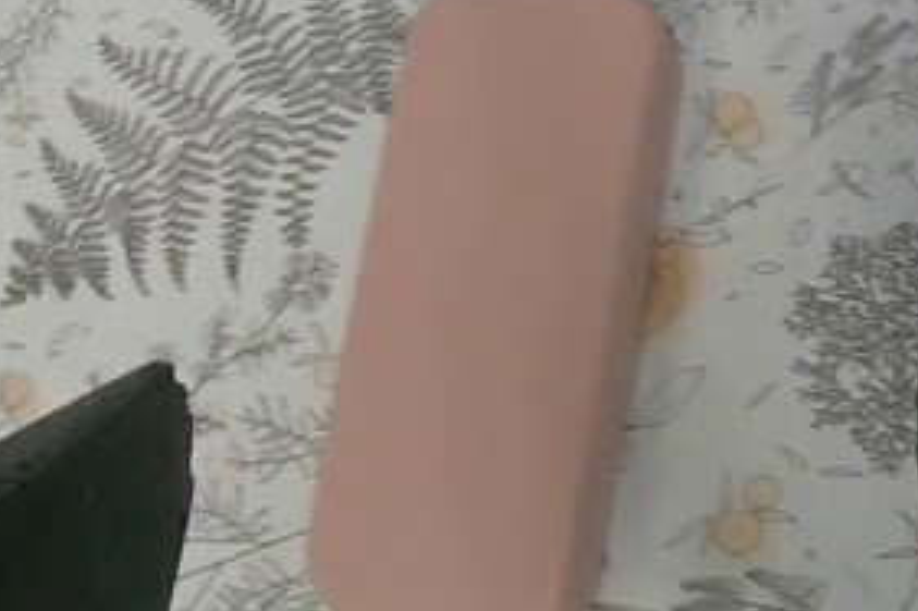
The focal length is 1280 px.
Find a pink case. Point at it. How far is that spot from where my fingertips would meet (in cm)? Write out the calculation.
Where the fingertips would meet: at (546, 403), depth ≈ 14.9 cm
Pink case: at (488, 367), depth ≈ 30.7 cm
Ahead = object depth − fingertip depth = 30.7 − 14.9 = 15.8 cm
Right of the fingertips ≈ -1.6 cm
Down from the fingertips ≈ 1.2 cm
Straight-line distance = √(ahead² + right² + down²) = √(15.8² + (-1.6)² + 1.2²) = 15.9 cm
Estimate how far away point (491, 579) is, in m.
0.295
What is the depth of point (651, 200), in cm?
32.1
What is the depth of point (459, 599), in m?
0.296
